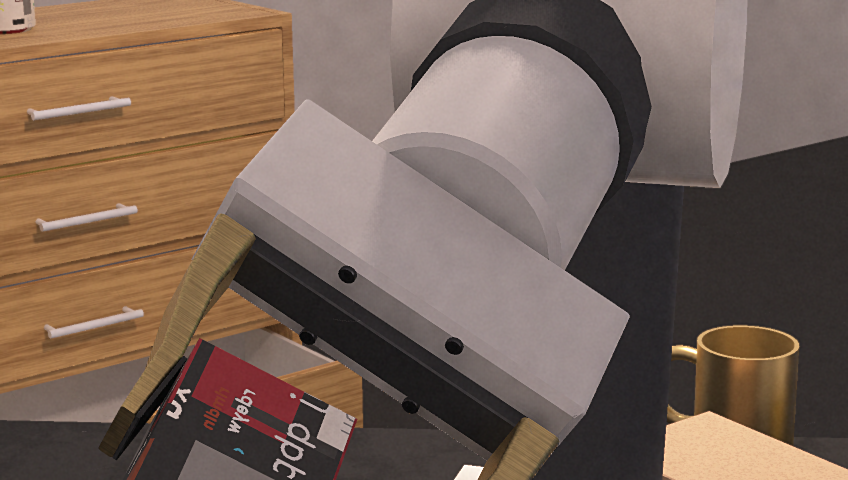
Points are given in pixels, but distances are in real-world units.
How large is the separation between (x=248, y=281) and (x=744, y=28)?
25.8 cm

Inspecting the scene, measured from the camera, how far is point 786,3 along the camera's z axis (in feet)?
15.34

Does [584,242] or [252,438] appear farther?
[584,242]

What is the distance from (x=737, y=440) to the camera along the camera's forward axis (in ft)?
3.41

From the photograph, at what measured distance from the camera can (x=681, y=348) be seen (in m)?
1.17

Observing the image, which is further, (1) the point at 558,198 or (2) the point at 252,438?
(1) the point at 558,198

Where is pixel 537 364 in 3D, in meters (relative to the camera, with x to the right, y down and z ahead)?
(0.030, 0.033, 0.446)

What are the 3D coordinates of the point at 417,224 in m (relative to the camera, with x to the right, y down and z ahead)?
(-0.002, -0.004, 0.462)

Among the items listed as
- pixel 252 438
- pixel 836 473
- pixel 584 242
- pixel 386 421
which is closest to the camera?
pixel 252 438

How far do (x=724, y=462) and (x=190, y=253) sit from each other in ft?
4.84

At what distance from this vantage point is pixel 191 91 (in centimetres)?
232.8

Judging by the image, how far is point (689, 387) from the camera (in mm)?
3065

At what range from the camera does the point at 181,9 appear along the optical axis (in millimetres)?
2461

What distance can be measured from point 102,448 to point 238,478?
0.135ft

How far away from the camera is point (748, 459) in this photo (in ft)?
3.32

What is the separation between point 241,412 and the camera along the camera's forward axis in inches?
15.29

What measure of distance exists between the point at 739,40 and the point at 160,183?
5.858 feet

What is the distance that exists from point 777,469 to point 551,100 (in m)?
0.56

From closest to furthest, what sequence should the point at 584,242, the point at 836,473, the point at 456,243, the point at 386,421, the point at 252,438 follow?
the point at 252,438 → the point at 456,243 → the point at 584,242 → the point at 836,473 → the point at 386,421

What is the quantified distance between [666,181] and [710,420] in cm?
51.1

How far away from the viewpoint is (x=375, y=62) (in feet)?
12.58

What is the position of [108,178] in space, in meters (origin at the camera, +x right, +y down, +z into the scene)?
(-0.429, -0.084, 2.278)

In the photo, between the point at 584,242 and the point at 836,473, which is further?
the point at 836,473
